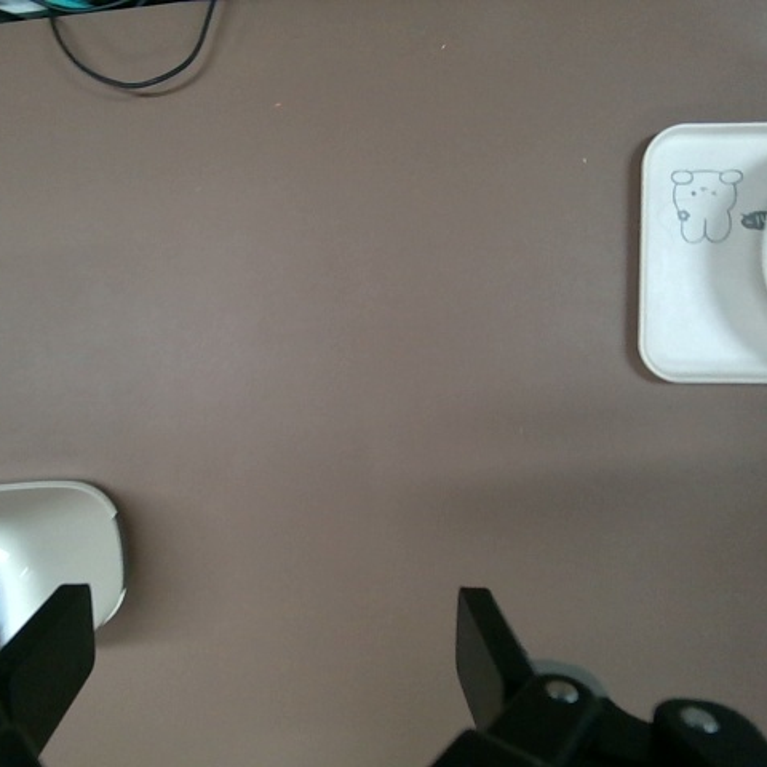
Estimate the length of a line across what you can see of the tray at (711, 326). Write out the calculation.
Physical span: about 22.9 cm
Edges: (729, 123), (729, 382)
Span in the image = 382 - 123 = 259 px
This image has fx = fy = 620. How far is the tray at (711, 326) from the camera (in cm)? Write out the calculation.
Depth = focal length * physical span / span in the image = 620 * 22.9 / 259 = 54.8 cm
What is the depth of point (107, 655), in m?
0.58
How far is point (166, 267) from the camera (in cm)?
57.0
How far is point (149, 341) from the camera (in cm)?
57.2
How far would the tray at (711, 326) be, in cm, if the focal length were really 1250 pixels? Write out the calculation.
Depth = focal length * physical span / span in the image = 1250 * 22.9 / 259 = 110.5 cm
